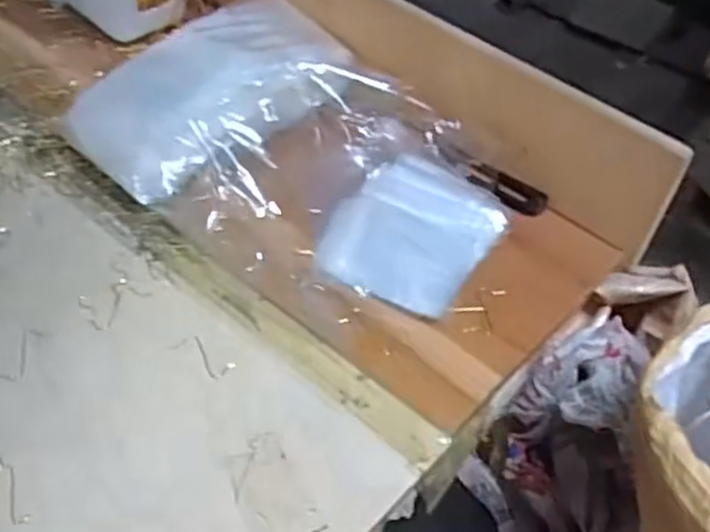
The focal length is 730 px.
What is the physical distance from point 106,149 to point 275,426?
0.224 m

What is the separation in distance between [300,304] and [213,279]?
6.0cm

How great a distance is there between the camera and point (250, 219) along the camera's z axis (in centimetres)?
48.4

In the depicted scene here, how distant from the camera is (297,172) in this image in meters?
0.512

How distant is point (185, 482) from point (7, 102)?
1.156 feet

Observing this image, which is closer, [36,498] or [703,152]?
[36,498]

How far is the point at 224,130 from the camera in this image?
49.6 cm

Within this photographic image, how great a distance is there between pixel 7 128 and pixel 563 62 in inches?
75.72

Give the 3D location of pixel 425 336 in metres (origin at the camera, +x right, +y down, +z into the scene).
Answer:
(0.043, 0.044, 0.444)

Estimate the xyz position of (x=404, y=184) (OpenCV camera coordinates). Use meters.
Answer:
(0.034, -0.054, 0.511)

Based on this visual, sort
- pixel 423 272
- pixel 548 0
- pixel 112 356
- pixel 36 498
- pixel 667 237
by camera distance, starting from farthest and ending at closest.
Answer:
pixel 548 0 → pixel 667 237 → pixel 423 272 → pixel 112 356 → pixel 36 498

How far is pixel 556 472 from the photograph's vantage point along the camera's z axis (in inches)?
25.25

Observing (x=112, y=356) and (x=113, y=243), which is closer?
(x=112, y=356)

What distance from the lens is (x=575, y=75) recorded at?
7.284 ft

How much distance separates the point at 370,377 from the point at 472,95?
0.742 feet

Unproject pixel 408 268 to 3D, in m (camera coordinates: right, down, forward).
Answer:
(0.035, 0.003, 0.473)

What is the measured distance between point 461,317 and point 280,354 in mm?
116

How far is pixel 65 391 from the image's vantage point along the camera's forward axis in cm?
40.8

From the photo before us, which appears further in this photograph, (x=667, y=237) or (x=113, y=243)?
(x=667, y=237)

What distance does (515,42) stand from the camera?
220.7cm

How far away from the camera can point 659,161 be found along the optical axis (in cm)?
45.8

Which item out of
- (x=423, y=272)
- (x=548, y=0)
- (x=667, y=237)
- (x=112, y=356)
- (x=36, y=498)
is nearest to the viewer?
(x=36, y=498)

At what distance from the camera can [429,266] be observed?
0.475 m
